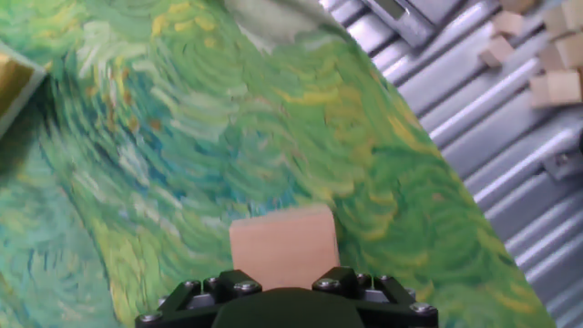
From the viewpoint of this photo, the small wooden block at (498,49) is 40 centimeters away.
